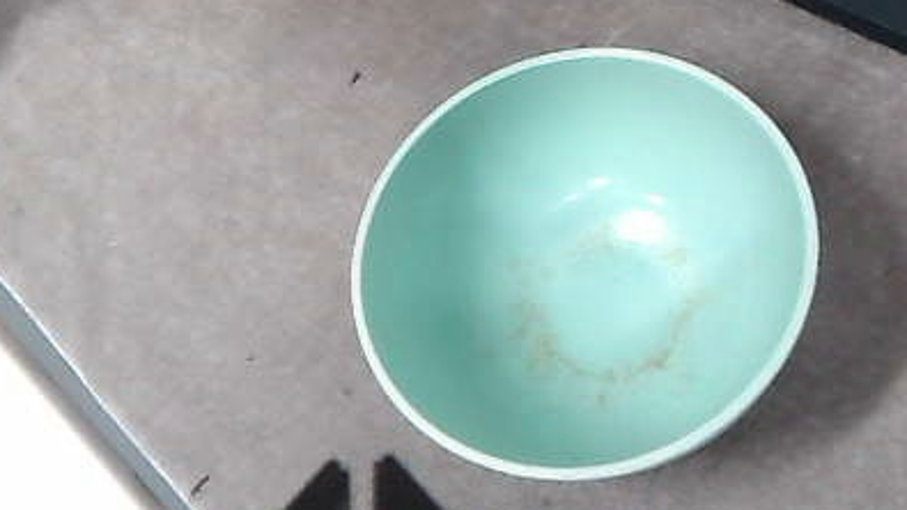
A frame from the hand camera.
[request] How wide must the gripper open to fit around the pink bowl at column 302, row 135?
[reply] Pink bowl not visible
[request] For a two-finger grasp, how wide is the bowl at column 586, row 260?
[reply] 0.122 m
